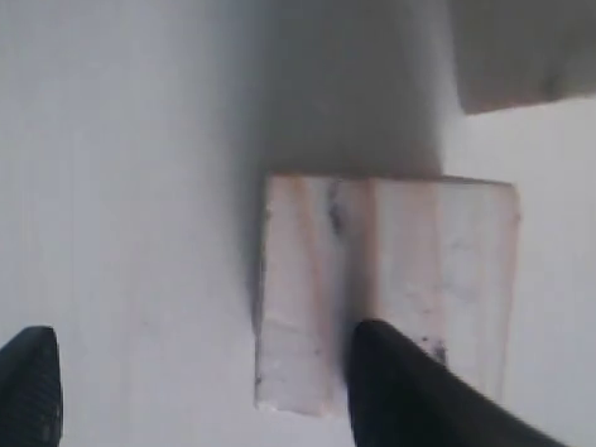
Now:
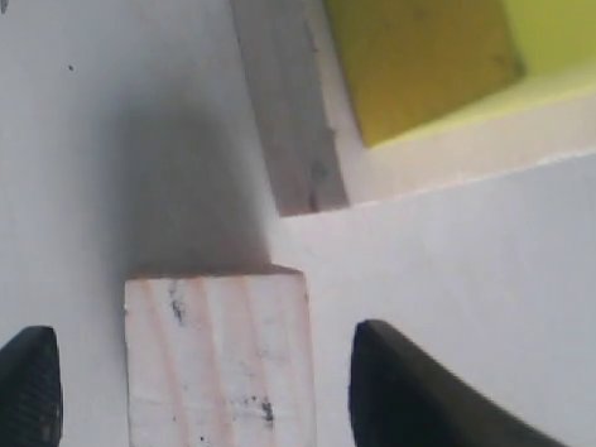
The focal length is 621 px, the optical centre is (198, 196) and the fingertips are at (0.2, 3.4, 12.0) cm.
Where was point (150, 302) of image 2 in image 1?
[302, 206]
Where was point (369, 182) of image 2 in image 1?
out of view
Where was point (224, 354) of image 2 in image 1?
[393, 282]
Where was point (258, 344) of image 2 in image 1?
[440, 273]
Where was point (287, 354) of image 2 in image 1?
[478, 289]
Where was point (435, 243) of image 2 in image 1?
out of view
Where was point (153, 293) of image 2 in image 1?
[306, 195]
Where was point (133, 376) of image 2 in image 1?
[269, 295]
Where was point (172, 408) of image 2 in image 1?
[315, 339]
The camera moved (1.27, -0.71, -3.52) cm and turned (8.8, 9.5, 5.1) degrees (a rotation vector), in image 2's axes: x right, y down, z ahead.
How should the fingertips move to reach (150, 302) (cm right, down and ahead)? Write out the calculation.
Same point in image 1: (302, 206)
Lens distortion: small
With the camera's turn undone = (302, 206) rotated by (-8.8, -9.5, -5.1) degrees = (203, 297)
Parallax in x = 203 − 150 = 53 px
Pixels from centre = 203 − 198 = 5 px
Depth = (focal length × move right − pixels from centre × move ahead) ÷ parallax = (621 × 1.27 − 5 × (-3.52)) ÷ 53 = (788.67 − (-17.6)) ÷ 53 = 806.27 ÷ 53 = 15.2 cm
Right of the camera = (x − centre x) × depth ÷ focal length = (150 − 198) × 15.2 ÷ 621 = -1.2 cm
Down from the camera = (y − centre y) × depth ÷ focal length = (302 − 196) × 15.2 ÷ 621 = 2.6 cm
From the fingertips = (right, down, depth) − fingertips = (-1.2, 2.6, 15.2) − (0.2, 3.4, 12.0) = (-1.4, -0.8, 3.2) cm
If I closed now, would that point be between the fingertips? no
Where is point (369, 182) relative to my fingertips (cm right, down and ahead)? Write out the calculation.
Same point in image 1: out of view, so can't triangulate
Depth by eye ≈ 13.5 cm
Right of the camera = (x − centre x) × depth ÷ focal length = (369 − 198) × 13.5 ÷ 621 = 3.7 cm
Down from the camera = (y − centre y) × depth ÷ focal length = (182 − 196) × 13.5 ÷ 621 = -0.3 cm
From the fingertips = (right, down, depth) − fingertips = (3.7, -0.3, 13.5) − (0.2, 3.4, 12.0) = (3.5, -3.7, 1.5) cm
If I closed now, would that point be between the fingertips? no
